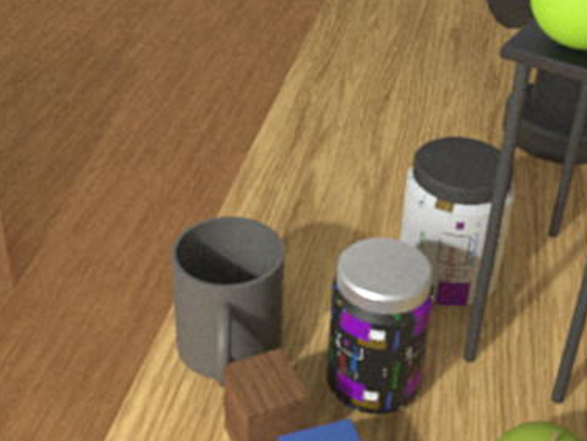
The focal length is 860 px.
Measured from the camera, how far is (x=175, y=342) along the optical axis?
0.657 meters

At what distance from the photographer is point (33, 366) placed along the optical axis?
1897 millimetres

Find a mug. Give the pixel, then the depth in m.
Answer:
(226, 306), 0.578 m

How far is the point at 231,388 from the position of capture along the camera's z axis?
0.553 metres

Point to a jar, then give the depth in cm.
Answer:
(379,325), 55.1 cm

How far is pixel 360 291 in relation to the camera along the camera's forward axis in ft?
1.790

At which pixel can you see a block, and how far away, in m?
[262, 408], 0.535 m

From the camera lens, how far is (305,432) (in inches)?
21.11

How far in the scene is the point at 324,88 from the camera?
38.45 inches

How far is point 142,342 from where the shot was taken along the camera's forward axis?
6.424 ft

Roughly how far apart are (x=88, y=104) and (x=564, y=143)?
2.172 meters

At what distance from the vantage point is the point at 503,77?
39.80 inches

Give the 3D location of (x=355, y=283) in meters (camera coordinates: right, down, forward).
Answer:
(0.039, 0.039, 0.550)

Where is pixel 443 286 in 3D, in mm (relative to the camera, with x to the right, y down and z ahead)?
(116, 51, 675)
